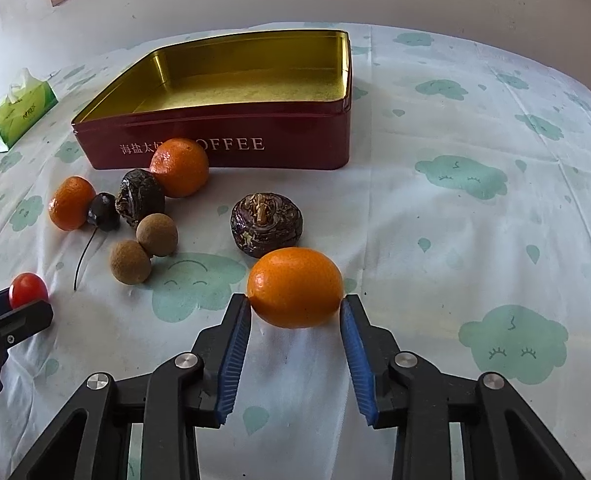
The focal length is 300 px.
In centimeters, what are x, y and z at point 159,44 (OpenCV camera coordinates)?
(-26.6, -37.8, 45.6)

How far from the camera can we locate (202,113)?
176 millimetres

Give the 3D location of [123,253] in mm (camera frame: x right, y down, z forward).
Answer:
(-92, 8, 144)

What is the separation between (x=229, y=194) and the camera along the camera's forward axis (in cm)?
19.5

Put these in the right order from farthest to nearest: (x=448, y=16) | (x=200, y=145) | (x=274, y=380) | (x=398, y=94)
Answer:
(x=448, y=16) > (x=398, y=94) > (x=200, y=145) > (x=274, y=380)

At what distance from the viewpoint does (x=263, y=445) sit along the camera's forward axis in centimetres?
10.7

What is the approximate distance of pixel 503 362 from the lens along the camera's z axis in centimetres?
11.5

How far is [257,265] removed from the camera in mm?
121

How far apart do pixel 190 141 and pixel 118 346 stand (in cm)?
13.1

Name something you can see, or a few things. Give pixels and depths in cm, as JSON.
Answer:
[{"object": "small oval orange citrus fruit", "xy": [294, 286], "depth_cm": 11.3}]

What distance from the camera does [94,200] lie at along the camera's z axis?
0.17 metres

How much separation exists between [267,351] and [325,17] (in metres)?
0.64

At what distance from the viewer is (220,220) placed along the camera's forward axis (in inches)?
7.18

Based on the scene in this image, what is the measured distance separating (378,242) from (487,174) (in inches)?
4.35

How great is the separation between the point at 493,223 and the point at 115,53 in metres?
0.74

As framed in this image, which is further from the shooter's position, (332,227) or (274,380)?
(332,227)

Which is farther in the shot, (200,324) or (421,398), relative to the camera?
(200,324)

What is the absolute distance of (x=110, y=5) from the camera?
521 mm
